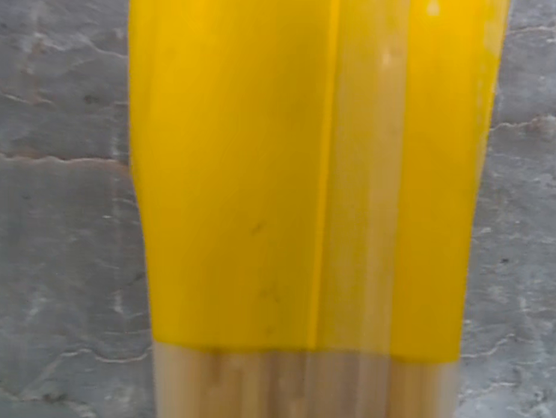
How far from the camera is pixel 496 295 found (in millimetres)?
103

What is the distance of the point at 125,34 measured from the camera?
10.8 centimetres

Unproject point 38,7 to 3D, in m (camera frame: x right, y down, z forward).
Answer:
(-0.062, -0.048, 0.109)

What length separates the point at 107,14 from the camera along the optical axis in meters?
0.11

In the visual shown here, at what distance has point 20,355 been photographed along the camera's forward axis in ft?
0.34

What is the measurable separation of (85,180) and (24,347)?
4.2cm

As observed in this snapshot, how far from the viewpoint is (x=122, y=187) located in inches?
4.17

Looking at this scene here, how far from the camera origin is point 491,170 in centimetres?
10.5

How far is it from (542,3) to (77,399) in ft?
0.51

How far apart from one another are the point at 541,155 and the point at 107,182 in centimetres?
11.5

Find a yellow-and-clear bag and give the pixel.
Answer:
(306, 131)

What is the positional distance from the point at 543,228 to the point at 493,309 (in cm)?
2.4

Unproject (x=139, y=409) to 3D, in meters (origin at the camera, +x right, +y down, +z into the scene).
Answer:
(-0.035, 0.048, 0.102)

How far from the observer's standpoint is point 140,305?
104mm

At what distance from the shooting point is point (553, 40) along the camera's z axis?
0.352 feet
